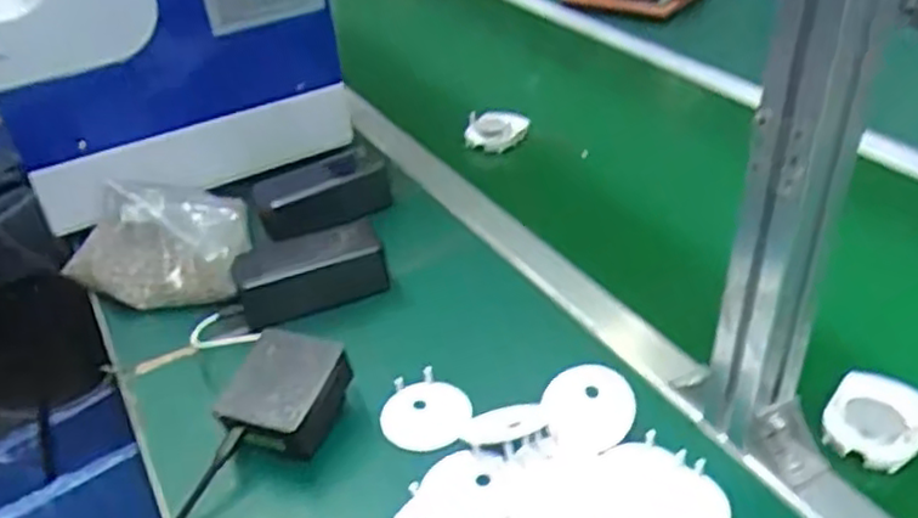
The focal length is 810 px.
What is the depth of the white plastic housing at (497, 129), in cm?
92.3
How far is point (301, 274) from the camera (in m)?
0.673
